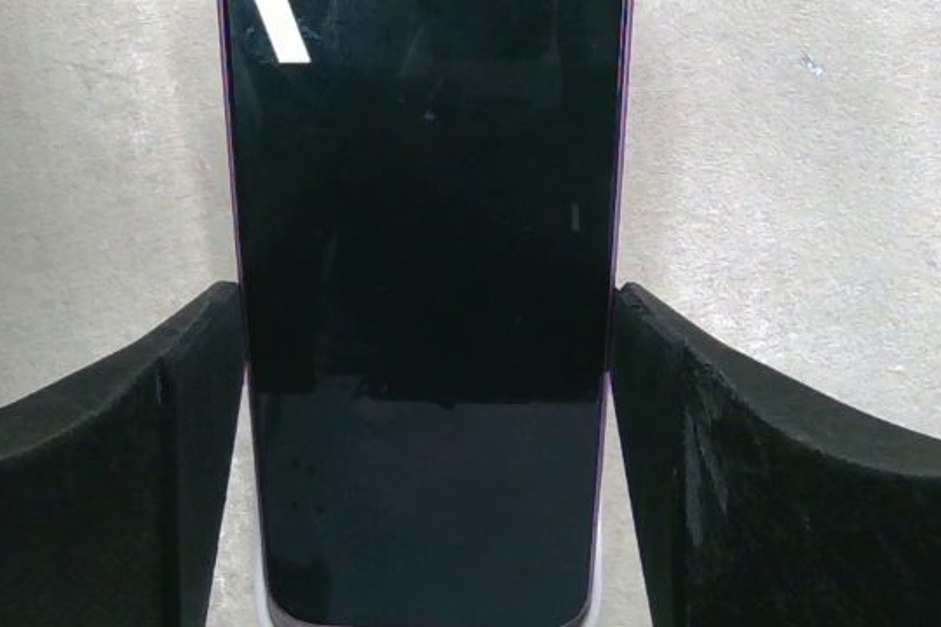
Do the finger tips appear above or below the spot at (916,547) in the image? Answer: Above.
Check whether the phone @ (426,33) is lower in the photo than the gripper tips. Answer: No.
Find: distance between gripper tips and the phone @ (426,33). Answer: 52mm.
